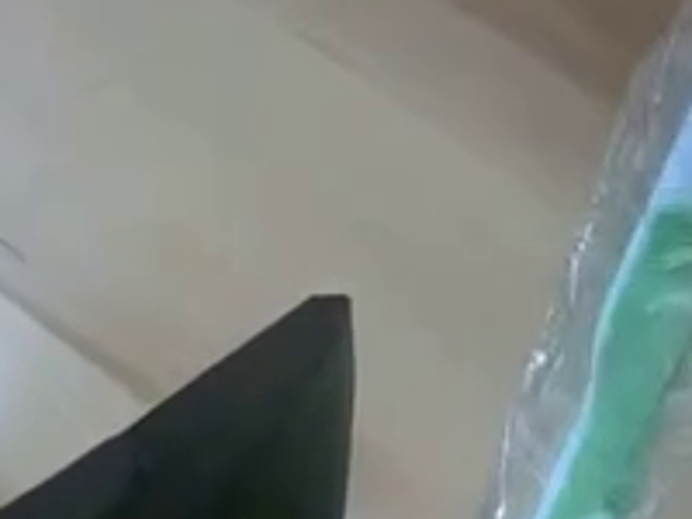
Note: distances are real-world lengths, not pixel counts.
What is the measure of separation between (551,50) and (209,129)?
0.186 ft

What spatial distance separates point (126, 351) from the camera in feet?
0.66

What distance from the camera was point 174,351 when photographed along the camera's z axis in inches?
7.65

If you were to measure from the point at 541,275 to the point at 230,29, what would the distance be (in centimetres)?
5.2

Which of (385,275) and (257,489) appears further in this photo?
(385,275)

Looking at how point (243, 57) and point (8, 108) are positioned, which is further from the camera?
point (8, 108)

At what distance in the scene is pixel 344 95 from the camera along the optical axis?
0.475 ft

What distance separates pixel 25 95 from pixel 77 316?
43 mm

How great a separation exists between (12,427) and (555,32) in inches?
6.15

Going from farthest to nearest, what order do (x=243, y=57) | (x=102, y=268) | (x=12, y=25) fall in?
1. (x=102, y=268)
2. (x=12, y=25)
3. (x=243, y=57)

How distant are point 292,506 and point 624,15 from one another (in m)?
0.07

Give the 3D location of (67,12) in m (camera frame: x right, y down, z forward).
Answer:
(-0.040, -0.036, 0.164)

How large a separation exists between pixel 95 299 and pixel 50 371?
0.03 metres

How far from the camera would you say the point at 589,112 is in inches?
4.99

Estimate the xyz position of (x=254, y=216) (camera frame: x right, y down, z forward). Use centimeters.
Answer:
(-1.3, -0.7, 16.6)

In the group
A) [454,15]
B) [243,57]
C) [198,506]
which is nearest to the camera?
[198,506]

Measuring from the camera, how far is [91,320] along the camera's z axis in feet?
0.66

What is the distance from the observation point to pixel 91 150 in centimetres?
17.8

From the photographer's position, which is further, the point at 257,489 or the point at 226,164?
the point at 226,164

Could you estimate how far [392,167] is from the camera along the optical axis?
14.7 centimetres

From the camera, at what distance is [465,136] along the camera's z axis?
13.8 centimetres

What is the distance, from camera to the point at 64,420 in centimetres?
22.5

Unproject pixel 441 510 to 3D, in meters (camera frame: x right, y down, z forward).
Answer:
(0.015, 0.039, 0.180)
